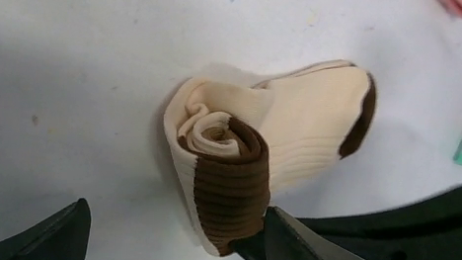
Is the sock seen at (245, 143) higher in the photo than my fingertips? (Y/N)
Y
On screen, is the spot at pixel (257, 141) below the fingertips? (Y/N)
N
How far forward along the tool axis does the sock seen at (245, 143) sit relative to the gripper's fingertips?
3.6 cm
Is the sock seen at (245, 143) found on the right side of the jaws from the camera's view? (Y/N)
Y
